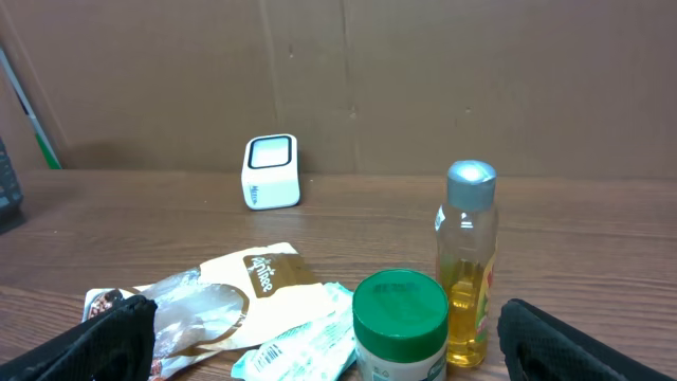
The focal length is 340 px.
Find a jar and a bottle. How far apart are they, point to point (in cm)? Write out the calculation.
Jar: at (400, 306), depth ≈ 22.6 cm
Bottle: at (467, 221), depth ≈ 22.8 cm
Difference in the image plane ≈ 7.2 cm
Depth difference = 22.8 − 22.6 = 0.2 cm
Straight-line distance = √(difference in the image plane² + depth difference²) = √(7.2² + 0.2²) = 7.2 cm
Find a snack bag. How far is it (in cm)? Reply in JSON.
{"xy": [236, 301], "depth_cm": 32.3}
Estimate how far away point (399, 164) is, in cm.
62.8
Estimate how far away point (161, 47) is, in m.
0.660
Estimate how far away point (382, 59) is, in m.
0.554
